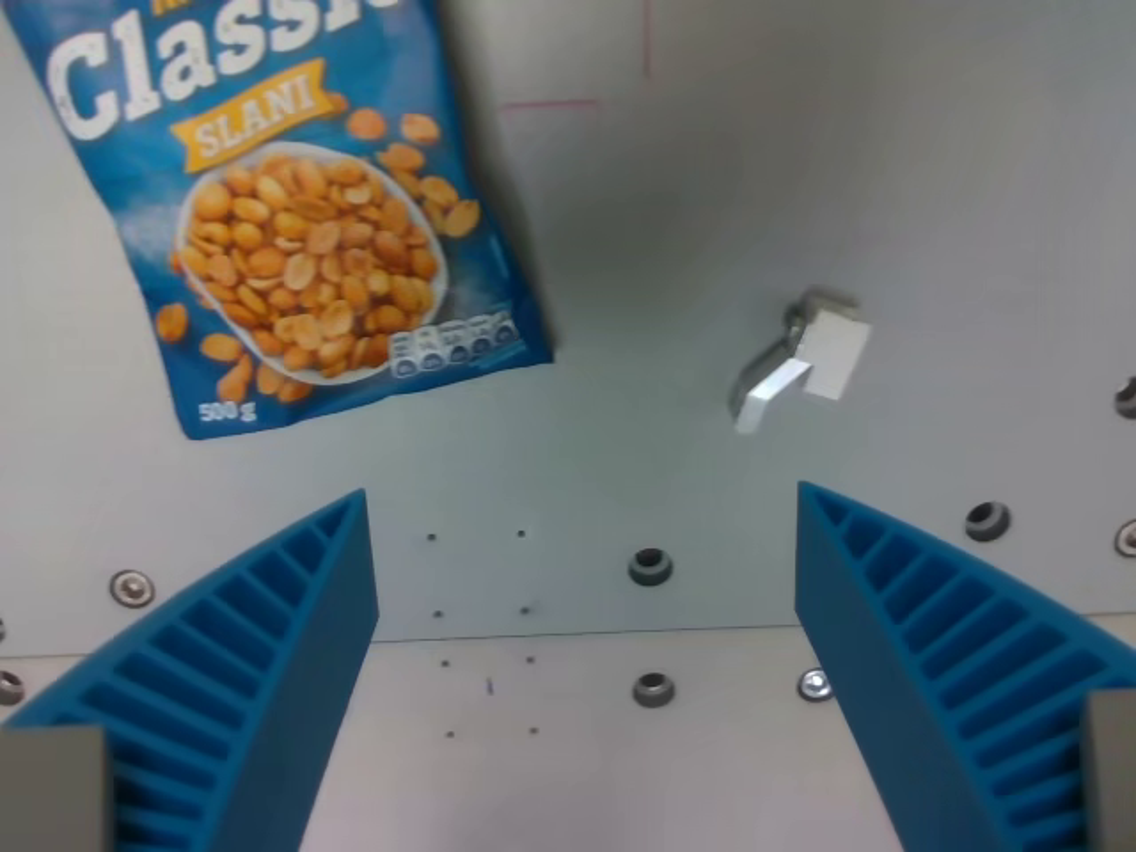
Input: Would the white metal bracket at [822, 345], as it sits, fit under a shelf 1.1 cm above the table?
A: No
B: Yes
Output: A: No
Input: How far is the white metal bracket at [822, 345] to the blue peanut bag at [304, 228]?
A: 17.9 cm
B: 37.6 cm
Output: A: 17.9 cm
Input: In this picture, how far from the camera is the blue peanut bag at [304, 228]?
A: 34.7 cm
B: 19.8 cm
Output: A: 34.7 cm
